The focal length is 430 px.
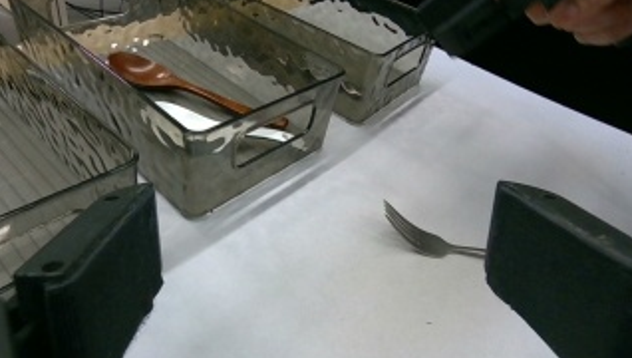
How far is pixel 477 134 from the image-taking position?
0.465 m

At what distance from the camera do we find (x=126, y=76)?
0.384 meters

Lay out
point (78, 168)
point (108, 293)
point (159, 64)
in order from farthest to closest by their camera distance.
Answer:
point (159, 64)
point (78, 168)
point (108, 293)

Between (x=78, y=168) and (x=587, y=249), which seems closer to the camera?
(x=587, y=249)

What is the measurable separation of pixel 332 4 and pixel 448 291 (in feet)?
1.299

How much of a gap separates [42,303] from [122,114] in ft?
0.849

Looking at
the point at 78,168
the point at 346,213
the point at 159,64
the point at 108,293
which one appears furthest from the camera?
the point at 159,64

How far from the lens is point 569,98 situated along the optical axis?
0.766 metres

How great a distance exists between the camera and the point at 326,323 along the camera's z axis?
26.1 cm

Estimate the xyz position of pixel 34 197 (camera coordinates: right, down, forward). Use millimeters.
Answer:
(-191, 13, 280)

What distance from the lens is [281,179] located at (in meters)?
0.348

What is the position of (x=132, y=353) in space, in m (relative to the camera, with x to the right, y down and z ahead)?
(-0.097, 0.092, 0.222)

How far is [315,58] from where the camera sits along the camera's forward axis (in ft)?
1.174

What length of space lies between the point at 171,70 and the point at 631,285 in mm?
435

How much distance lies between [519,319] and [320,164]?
7.32 inches

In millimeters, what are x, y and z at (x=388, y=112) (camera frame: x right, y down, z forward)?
(76, -70, 461)

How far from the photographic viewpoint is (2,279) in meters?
0.231

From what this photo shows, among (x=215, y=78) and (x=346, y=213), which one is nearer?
(x=346, y=213)

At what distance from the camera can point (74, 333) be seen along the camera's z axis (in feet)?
0.210

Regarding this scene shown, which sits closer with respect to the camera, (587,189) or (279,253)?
(279,253)

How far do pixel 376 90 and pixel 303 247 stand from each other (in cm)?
18.9

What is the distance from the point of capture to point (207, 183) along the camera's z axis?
0.282 m
